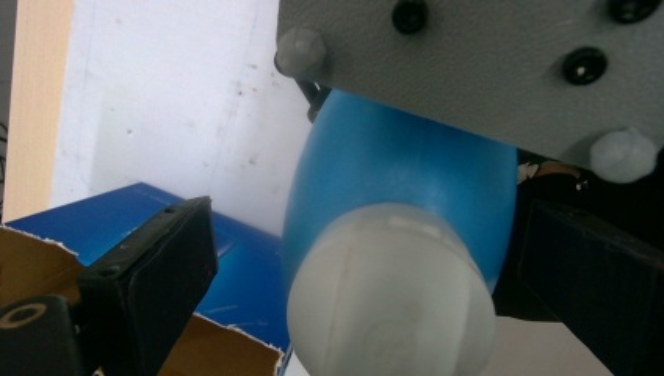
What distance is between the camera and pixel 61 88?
41.1cm

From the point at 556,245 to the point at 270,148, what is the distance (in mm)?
331

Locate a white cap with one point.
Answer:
[392, 289]

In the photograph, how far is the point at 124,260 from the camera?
0.218ft

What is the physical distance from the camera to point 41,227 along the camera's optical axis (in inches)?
10.86

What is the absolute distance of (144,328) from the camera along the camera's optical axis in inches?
2.66

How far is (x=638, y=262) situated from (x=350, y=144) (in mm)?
66

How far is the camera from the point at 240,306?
0.909ft

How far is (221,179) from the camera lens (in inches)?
15.78

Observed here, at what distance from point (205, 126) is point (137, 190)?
0.110m

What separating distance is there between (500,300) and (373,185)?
0.454 metres

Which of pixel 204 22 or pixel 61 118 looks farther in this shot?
pixel 61 118

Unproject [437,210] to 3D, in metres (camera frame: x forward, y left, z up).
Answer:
(0.087, -0.027, -0.006)

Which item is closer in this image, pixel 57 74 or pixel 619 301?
pixel 619 301

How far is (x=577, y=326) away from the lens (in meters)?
0.078

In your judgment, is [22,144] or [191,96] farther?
[22,144]

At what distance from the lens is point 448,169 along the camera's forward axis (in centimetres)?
8.9

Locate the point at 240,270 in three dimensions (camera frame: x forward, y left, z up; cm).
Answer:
(32.2, 8.7, -7.8)
